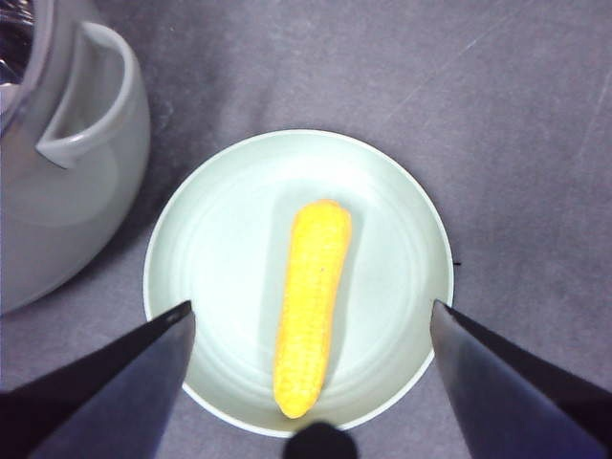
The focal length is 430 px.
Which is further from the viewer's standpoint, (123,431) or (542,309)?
(542,309)

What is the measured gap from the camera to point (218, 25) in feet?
1.199

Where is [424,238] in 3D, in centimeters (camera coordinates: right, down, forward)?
(7.5, 0.7, 29.4)

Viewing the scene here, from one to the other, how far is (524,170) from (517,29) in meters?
0.125

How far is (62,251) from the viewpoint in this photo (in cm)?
25.4

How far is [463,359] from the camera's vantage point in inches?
3.67

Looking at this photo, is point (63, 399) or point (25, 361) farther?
point (25, 361)

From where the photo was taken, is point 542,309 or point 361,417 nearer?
point 361,417

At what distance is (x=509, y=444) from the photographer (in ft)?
0.232

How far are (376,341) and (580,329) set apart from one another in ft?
0.448

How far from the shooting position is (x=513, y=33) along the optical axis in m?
0.352

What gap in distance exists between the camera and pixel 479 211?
31.3 centimetres

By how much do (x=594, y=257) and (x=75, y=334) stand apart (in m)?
0.364

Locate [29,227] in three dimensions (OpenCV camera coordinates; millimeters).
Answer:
(-147, -1, 223)

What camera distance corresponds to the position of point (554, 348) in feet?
0.938

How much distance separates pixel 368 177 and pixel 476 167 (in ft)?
0.274

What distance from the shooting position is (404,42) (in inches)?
13.94

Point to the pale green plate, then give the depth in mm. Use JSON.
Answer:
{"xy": [210, 229], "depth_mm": 309}

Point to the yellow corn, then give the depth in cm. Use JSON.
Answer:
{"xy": [312, 301], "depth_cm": 26.0}

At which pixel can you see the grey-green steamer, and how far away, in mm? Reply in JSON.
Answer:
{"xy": [67, 163], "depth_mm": 218}
